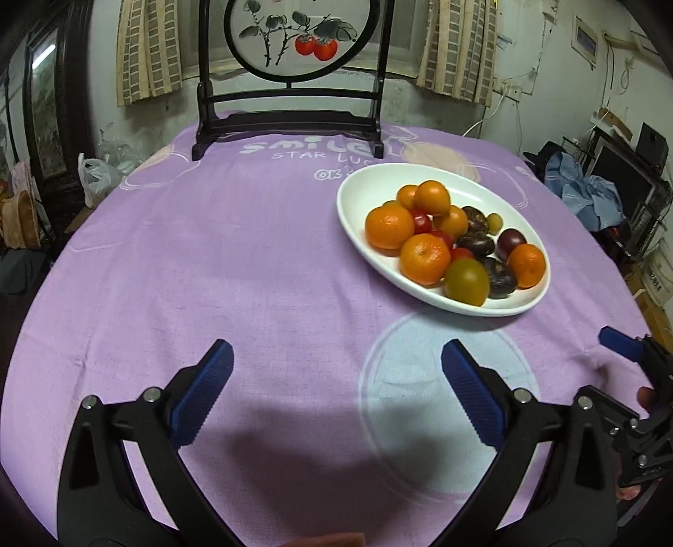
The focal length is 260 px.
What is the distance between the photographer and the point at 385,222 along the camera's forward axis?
218 mm

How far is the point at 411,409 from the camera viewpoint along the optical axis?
0.490 feet

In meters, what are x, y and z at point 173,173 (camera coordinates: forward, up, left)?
(0.339, 0.153, 0.264)

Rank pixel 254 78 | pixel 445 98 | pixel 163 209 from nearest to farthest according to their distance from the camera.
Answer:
pixel 163 209, pixel 254 78, pixel 445 98

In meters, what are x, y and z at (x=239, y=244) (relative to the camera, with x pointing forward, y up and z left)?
(0.243, 0.023, 0.095)

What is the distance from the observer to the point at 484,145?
545 mm

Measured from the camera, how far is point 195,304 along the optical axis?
18.9 cm

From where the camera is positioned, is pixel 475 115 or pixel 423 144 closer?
pixel 423 144

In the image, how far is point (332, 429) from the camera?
0.453 feet

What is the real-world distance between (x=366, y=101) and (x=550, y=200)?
83.7 centimetres

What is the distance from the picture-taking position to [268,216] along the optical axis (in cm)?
27.6

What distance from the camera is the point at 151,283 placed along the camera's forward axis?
19.6 cm

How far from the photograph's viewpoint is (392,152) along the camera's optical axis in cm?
44.4

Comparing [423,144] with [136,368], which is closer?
[136,368]

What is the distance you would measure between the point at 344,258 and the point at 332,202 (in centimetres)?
9.6

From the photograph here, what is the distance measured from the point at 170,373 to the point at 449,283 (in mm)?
219

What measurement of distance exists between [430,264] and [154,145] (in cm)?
134.1

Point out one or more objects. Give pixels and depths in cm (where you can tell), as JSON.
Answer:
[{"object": "round painted screen", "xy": [295, 33]}, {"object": "purple cloth", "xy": [210, 251], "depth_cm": 23.1}, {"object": "plum", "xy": [509, 242], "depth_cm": 23.2}, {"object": "green-orange fruit", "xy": [466, 280], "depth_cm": 17.6}, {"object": "white oval plate", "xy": [352, 210]}]
